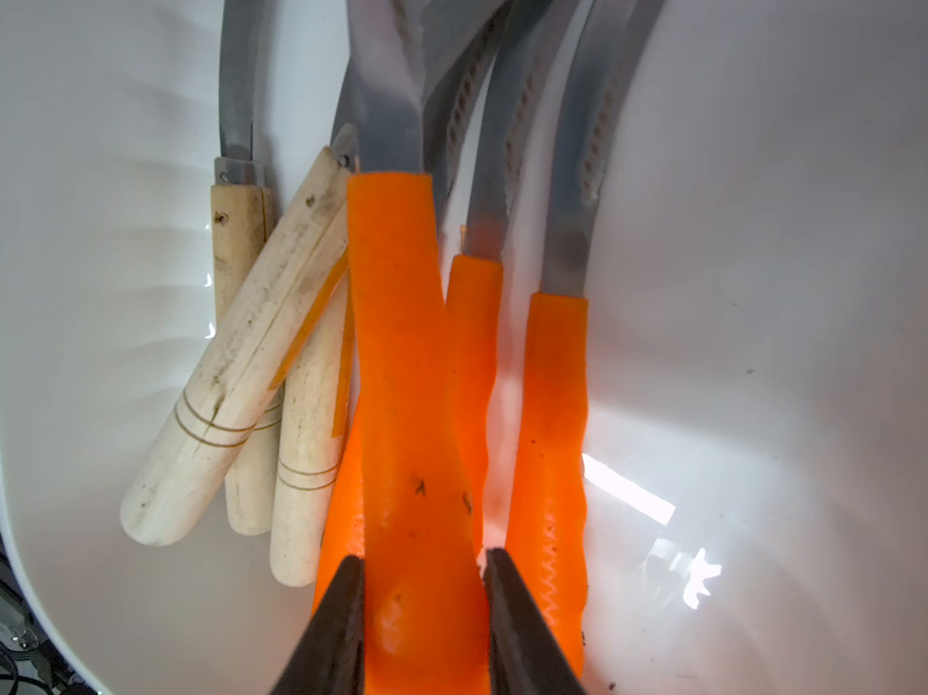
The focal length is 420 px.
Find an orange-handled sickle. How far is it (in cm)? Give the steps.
Position in the image: (548, 507)
Opposite edges: (513, 483), (582, 484)
Span in the image = √((582 − 513)² + (484 − 483)²) = 69 px
Physical span ≈ 2.1 cm
Distance = focal length × physical span ÷ span in the image = 420 × 2.1 ÷ 69 = 12.8 cm
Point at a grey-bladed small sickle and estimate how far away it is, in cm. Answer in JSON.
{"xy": [626, 5], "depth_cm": 10.2}
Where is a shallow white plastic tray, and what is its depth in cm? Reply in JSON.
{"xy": [813, 280], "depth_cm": 10.2}
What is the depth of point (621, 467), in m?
0.131
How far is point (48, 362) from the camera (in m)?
0.142
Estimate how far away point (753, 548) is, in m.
0.119
